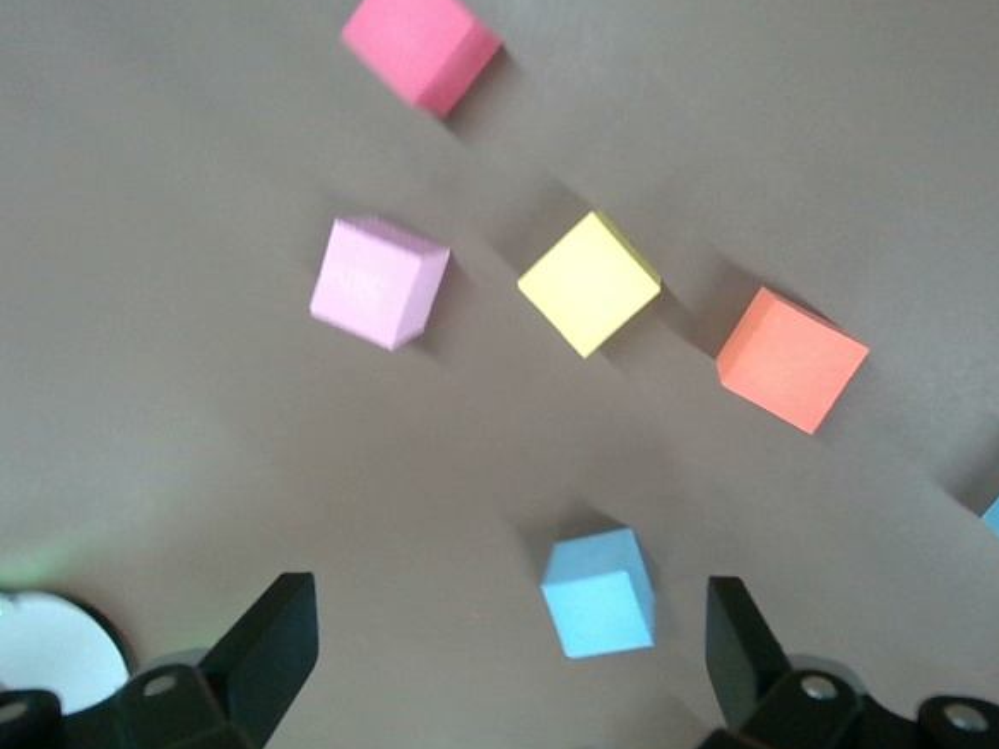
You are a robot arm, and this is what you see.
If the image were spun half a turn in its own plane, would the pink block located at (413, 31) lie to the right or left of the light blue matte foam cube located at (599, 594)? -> right
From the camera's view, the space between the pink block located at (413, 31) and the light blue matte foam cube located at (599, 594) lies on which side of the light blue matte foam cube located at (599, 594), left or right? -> left
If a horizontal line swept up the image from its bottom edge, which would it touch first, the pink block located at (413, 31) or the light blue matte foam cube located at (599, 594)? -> the light blue matte foam cube
